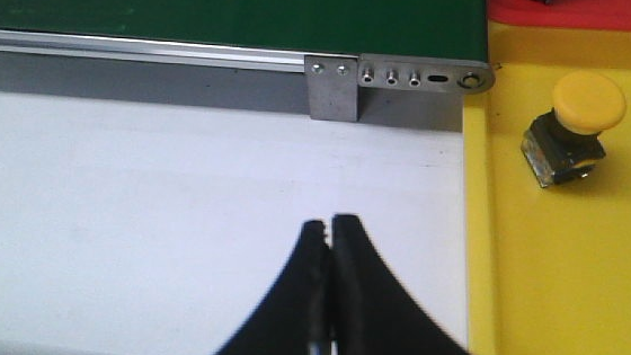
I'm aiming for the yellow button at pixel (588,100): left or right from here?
Right.
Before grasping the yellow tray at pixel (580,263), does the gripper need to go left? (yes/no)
No.
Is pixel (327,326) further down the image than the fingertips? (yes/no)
Yes.
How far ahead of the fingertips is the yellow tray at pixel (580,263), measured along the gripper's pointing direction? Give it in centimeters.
17.6 centimeters.
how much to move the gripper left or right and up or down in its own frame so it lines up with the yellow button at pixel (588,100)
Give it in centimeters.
13.6 centimeters right and 2.9 centimeters down.
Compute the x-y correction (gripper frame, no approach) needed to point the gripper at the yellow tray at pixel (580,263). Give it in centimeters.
14.4 centimeters right and 12.7 centimeters down.
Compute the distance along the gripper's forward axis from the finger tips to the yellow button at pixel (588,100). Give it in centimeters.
18.4 centimeters.
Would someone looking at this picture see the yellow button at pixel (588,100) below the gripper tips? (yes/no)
No.
